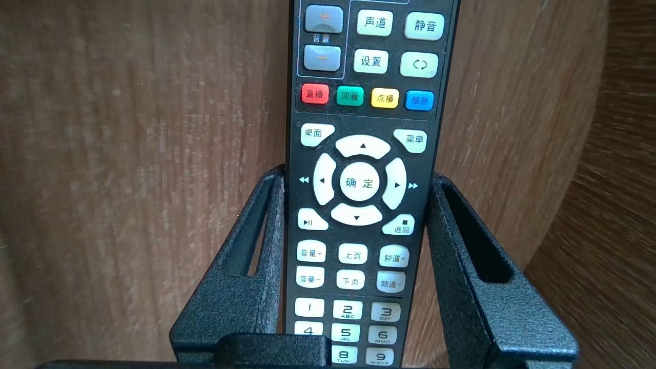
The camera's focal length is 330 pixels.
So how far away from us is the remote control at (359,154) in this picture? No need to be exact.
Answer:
approximately 10 centimetres
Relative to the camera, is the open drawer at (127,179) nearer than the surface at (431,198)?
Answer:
no
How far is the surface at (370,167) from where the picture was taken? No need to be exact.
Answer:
approximately 10 centimetres
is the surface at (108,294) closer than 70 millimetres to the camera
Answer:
no
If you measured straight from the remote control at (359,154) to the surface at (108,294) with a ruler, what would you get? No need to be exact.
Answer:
approximately 14 centimetres
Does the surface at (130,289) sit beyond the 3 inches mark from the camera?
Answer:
yes
